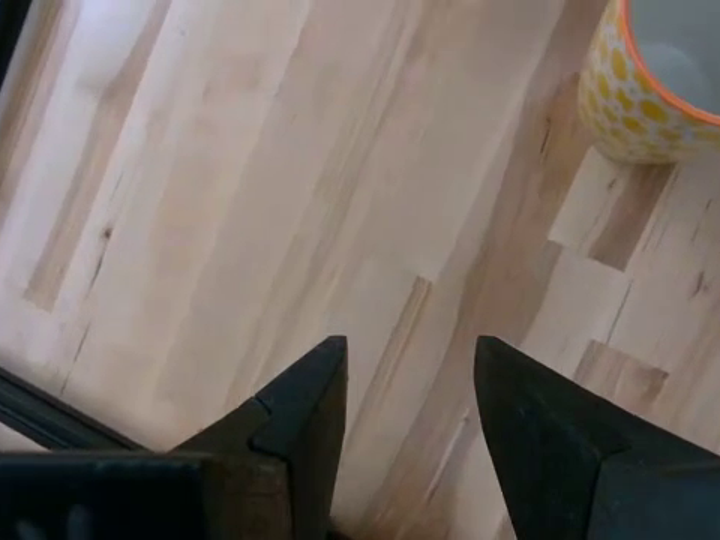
Does reaching the cream mug mean moving the hand left or right?
(A) right
(B) left
A

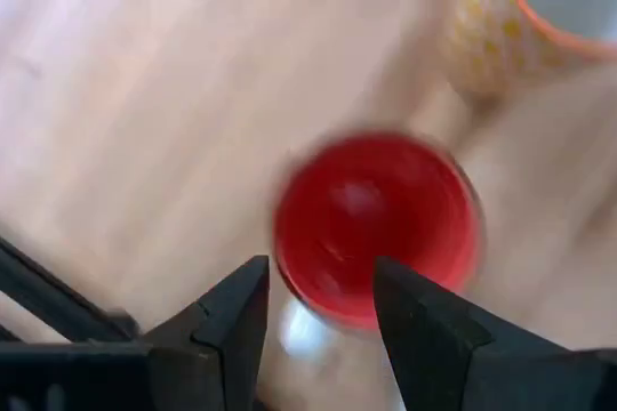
Does reaching the yellow-dotted cream mug mean moving the hand left or right?
(A) left
(B) right
B

